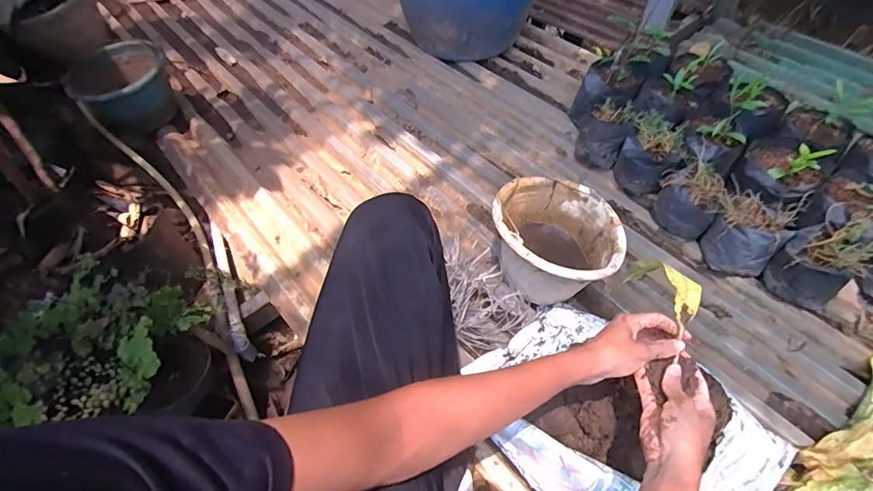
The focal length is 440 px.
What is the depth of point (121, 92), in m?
1.133
